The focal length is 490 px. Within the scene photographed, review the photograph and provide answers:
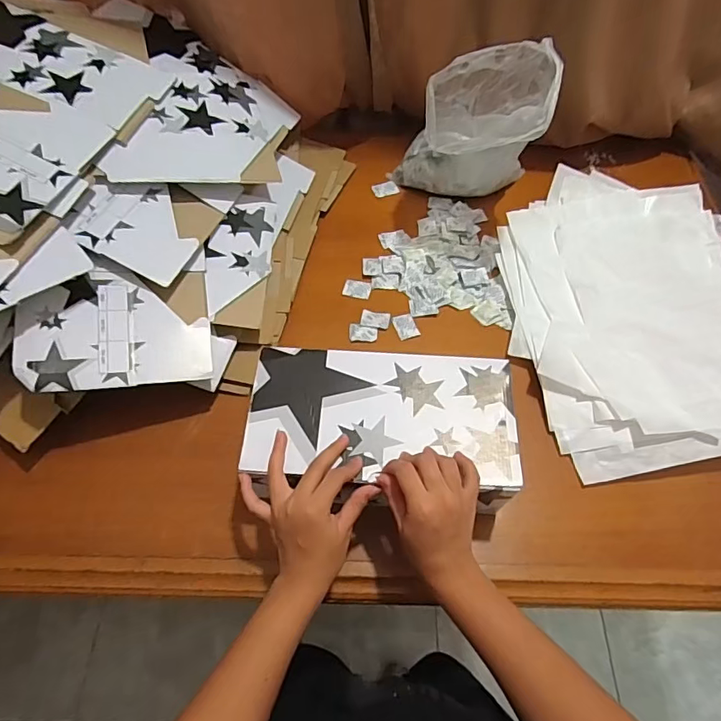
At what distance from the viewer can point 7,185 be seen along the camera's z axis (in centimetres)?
51.3

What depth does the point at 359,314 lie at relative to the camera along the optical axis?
70.0cm

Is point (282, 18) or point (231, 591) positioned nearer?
point (231, 591)

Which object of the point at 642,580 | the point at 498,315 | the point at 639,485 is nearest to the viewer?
the point at 642,580

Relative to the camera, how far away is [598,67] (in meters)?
0.700

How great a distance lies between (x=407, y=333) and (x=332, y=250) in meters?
0.182

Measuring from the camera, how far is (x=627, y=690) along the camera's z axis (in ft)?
3.648

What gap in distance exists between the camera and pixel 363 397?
528mm

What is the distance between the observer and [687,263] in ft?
2.326

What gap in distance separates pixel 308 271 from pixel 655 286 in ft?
1.635

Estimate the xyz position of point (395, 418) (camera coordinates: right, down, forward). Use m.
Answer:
(0.036, 0.061, 0.514)

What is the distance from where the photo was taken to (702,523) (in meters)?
0.562

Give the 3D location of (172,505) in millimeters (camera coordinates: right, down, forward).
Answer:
(-220, 170, 570)

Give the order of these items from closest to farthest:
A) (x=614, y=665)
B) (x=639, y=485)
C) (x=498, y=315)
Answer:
(x=639, y=485) → (x=498, y=315) → (x=614, y=665)

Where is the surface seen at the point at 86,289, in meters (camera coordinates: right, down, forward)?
(-0.319, -0.083, 0.569)

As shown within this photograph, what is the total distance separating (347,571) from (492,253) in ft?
1.619

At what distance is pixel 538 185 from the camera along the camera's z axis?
0.808 m

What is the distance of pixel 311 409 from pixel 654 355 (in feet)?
1.477

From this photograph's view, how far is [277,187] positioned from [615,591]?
694 mm

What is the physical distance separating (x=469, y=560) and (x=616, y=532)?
222 mm

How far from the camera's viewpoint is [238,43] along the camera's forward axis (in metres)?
0.748
